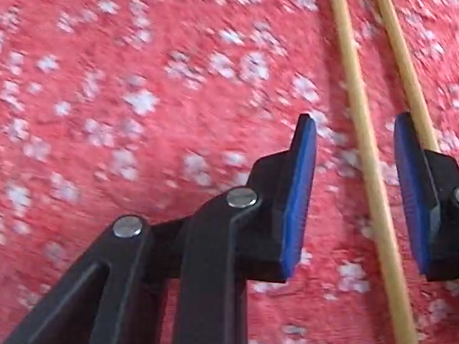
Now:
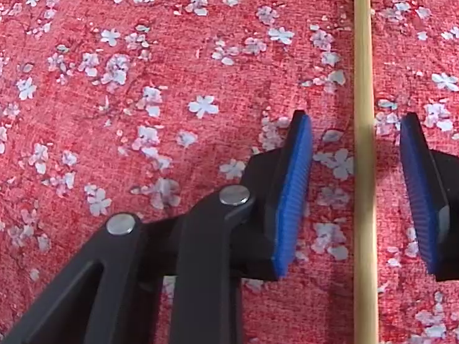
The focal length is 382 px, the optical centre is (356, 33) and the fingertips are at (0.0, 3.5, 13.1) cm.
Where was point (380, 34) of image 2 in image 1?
[184, 1]
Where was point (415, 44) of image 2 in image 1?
[212, 8]
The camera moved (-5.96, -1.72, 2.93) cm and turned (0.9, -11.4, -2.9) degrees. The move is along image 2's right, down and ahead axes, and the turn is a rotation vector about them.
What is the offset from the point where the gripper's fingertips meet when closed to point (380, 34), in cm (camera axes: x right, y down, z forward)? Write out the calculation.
Match in image 1: (184, 1)
Lens distortion: too large to triangulate
Depth by eye ~ 16.3 cm
Right of the camera = (x - centre x) * depth / focal length = (380 - 356) * 16.3 / 382 = 1.0 cm
Down from the camera = (y - centre y) * depth / focal length = (34 - 33) * 16.3 / 382 = 0.0 cm
Offset = (right, down, depth) - fingertips = (1.0, 0.0, 16.3) - (0.0, 3.5, 13.1) = (1.0, -3.5, 3.2) cm
Between the fingers? no
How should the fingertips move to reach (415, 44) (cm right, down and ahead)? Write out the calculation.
Match in image 1: (212, 8)
Lens distortion: too large to triangulate
Depth by eye ~ 16.2 cm
Right of the camera = (x - centre x) * depth / focal length = (415 - 356) * 16.2 / 382 = 2.5 cm
Down from the camera = (y - centre y) * depth / focal length = (44 - 33) * 16.2 / 382 = 0.5 cm
Offset = (right, down, depth) - fingertips = (2.5, 0.5, 16.2) - (0.0, 3.5, 13.1) = (2.5, -3.0, 3.1) cm
Between the fingers? no
